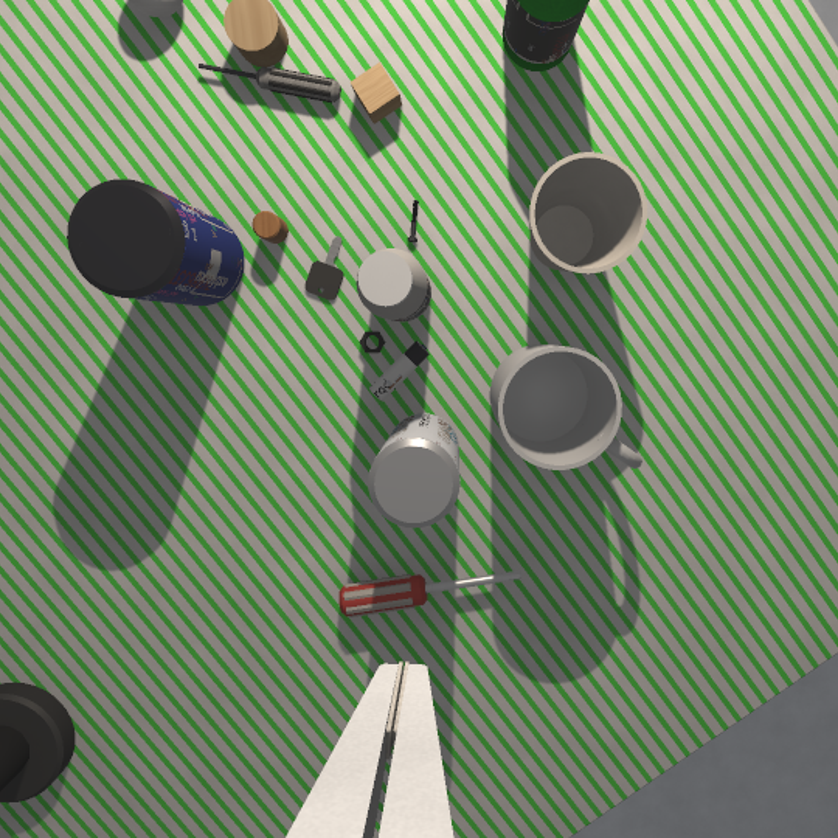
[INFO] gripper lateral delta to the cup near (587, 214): 0.10 metres to the right
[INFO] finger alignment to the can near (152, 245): 0.16 metres to the left and 0.11 metres up
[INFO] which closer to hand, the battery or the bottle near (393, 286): the bottle
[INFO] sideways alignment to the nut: 0.06 metres to the left
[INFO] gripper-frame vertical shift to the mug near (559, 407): 0.01 metres up
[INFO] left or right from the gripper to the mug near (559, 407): right
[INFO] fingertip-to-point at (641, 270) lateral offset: 0.14 metres to the right
